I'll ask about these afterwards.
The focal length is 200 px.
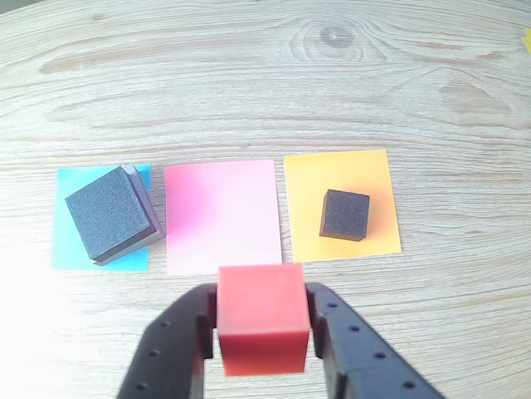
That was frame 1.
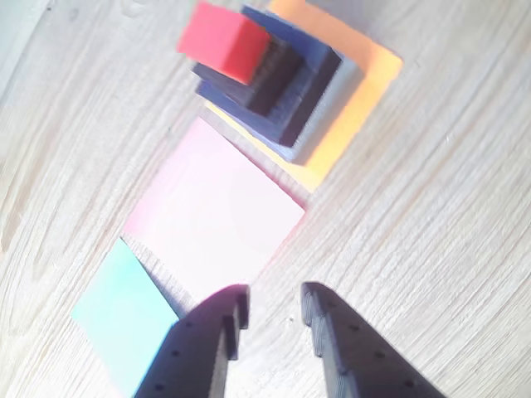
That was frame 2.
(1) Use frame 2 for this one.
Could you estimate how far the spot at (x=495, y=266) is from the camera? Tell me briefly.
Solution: Roughly 18.1 centimeters.
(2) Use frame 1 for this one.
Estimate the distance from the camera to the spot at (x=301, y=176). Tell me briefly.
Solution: Looks like 25.1 centimeters.
